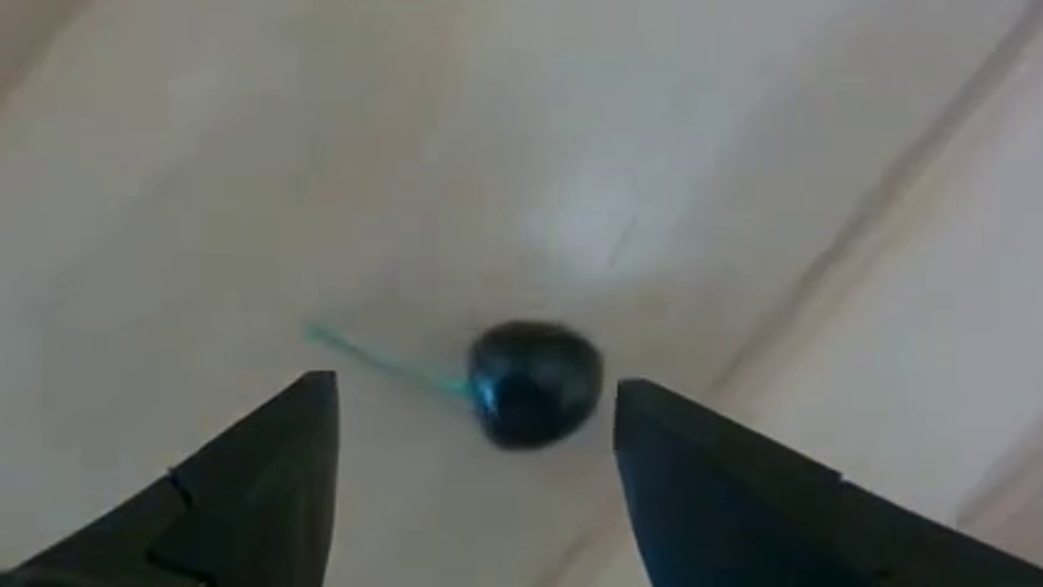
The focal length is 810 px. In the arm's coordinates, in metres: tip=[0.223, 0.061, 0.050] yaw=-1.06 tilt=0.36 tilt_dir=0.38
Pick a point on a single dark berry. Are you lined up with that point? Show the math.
Single dark berry: pixel (538, 381)
Where the gripper would land: (446, 368)
Error right in the picture ≈ 0.015 m
Error up in the picture ≈ 0.000 m
Picture right, in the arm's axes = (cos(yaw), sin(yaw)) = (cos(-1.06), sin(-1.06)) = (0.489, -0.872)
Picture up, in the arm's axes = (-sin(yaw), cos(yaw)) = (0.872, 0.489)
Move = error right · picture right + error up · picture up = 0.015 · (0.489, -0.872) + 0.000 · (0.872, 0.489) = (0.007, -0.013) m
Target = tip + move = (0.223, 0.061) + (0.007, -0.013) = (0.230, 0.048) m
Distance to move = √(0.007² + (-0.013)²) = 0.015 m
Lined up (within 0.02 m)? 0.015 < 0.02, so yes
